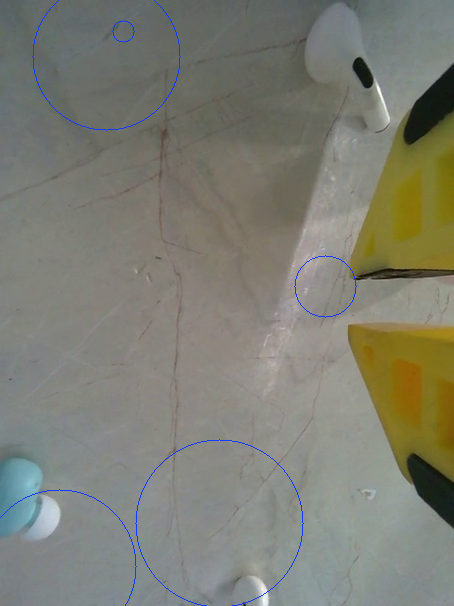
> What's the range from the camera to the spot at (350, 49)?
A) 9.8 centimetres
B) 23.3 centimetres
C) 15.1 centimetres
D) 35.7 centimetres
A
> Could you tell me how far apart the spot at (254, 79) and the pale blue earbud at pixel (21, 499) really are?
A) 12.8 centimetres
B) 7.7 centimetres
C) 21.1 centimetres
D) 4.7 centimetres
A
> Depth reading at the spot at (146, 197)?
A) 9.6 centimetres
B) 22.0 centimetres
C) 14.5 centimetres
A
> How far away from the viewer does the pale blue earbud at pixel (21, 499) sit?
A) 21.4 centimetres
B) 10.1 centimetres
B
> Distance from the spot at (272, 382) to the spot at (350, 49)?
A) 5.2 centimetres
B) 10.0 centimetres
B
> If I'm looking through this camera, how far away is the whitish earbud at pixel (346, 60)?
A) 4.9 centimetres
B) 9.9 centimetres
B
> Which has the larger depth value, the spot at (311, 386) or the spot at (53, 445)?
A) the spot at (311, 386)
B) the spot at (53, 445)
A
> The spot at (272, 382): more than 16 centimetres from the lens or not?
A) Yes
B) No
B
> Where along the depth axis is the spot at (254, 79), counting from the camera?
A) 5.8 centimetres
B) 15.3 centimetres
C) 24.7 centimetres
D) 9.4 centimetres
D
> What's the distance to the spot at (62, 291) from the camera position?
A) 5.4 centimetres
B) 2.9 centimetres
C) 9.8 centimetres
C
